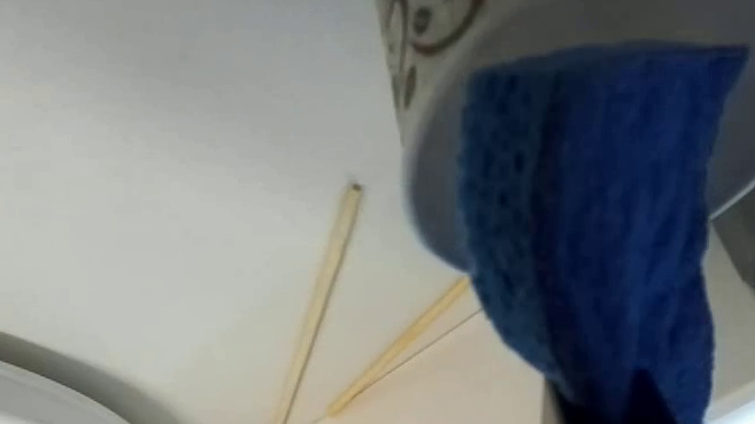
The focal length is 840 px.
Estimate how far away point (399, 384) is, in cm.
45.8
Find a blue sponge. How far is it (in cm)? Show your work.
Pixel: (609, 184)
Opposite edges: (460, 215), (707, 242)
Span in the image = √((707 − 460)² + (242 − 215)²) = 248 px
Physical span ≈ 4.4 cm
Distance = focal length × physical span ÷ span in the image = 840 × 4.4 ÷ 248 = 14.9 cm
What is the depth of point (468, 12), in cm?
14.4
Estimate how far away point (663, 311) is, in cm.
15.1
